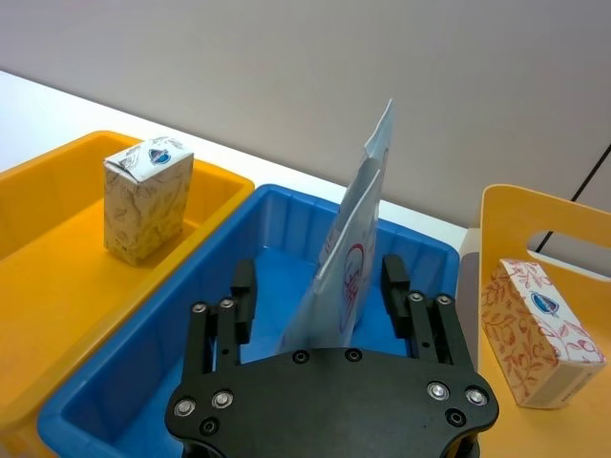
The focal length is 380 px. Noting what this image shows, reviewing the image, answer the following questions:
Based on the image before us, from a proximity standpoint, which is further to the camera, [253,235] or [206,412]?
[253,235]

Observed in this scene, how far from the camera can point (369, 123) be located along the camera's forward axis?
16.45 inches

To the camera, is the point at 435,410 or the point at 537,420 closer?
the point at 435,410

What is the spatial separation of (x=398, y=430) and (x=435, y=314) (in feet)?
0.192

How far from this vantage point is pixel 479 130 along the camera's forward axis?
1.243ft

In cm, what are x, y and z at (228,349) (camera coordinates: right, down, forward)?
(-2.8, 4.4, 13.3)

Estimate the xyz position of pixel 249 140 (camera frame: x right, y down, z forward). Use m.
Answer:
(-0.075, -0.113, 0.488)

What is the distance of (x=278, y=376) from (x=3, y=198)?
0.858 feet

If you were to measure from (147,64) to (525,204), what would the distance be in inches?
17.93

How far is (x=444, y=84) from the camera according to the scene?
0.366 meters

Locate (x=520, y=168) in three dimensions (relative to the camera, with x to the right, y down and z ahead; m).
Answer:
(0.222, -0.061, 0.387)

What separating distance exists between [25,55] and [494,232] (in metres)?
0.650

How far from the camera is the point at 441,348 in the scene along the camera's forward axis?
13.5 centimetres

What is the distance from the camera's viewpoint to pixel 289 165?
19.59 inches

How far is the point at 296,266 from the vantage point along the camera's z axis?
1.120ft

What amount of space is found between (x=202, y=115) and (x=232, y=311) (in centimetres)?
40.0

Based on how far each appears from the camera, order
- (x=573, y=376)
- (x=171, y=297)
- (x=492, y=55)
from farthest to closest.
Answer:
1. (x=492, y=55)
2. (x=573, y=376)
3. (x=171, y=297)

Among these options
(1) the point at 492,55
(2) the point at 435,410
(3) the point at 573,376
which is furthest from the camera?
(1) the point at 492,55

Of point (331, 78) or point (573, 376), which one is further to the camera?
point (331, 78)

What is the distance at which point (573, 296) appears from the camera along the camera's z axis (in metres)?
0.329

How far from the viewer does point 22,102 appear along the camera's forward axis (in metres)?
0.474

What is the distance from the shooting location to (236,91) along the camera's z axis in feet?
1.481

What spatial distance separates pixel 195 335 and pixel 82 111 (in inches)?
18.48
